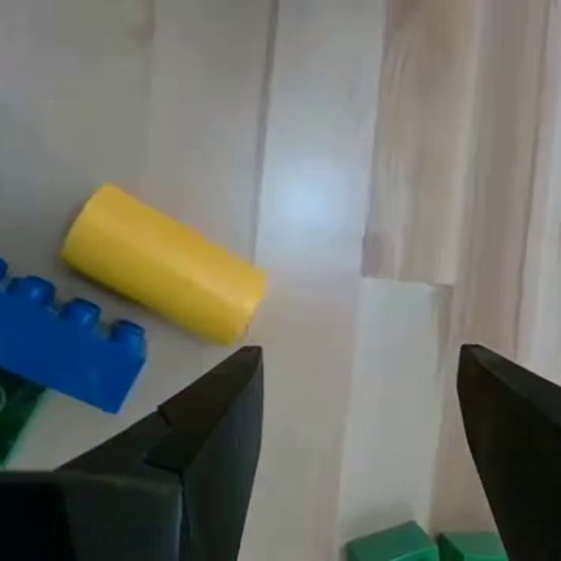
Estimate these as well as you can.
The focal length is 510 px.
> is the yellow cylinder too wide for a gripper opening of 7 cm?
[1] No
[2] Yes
1
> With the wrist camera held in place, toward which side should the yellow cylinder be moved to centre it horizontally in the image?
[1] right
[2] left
1
